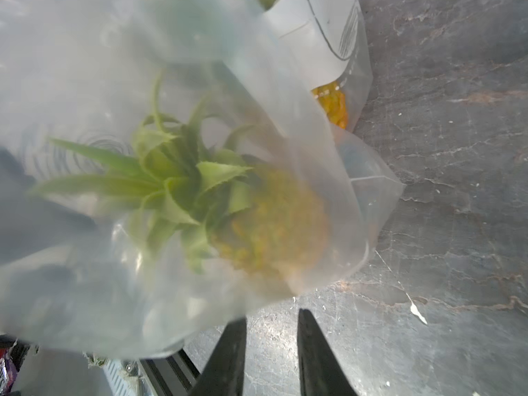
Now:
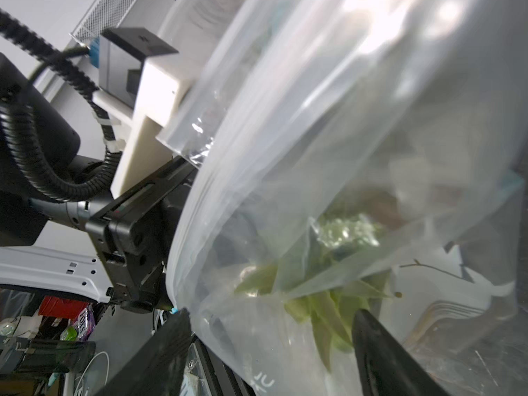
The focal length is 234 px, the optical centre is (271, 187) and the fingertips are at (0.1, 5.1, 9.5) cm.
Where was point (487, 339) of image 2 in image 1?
[380, 234]
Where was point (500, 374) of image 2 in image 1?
[392, 260]
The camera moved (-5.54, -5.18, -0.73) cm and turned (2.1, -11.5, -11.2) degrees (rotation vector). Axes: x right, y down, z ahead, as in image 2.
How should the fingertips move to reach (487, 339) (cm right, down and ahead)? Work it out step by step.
Match in image 1: (380, 234)
Lens distortion: small, but non-square pixels can throw off triangulation
Estimated depth ≈ 21.1 cm
Right of the camera ≈ 19.6 cm
Down from the camera ≈ 12.8 cm
From the fingertips = (right, down, depth) − fingertips = (19.6, 12.8, 21.1) − (0.1, 5.1, 9.5) = (19.5, 7.7, 11.6) cm
Between the fingers? no
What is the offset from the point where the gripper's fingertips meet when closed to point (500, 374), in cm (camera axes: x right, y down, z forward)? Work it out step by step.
Match in image 1: (392, 260)
Lens distortion: small, but non-square pixels can throw off triangulation
Estimated depth ≈ 19.7 cm
Right of the camera ≈ 19.3 cm
Down from the camera ≈ 14.8 cm
From the fingertips = (right, down, depth) − fingertips = (19.3, 14.8, 19.7) − (0.1, 5.1, 9.5) = (19.2, 9.7, 10.2) cm
Between the fingers? no
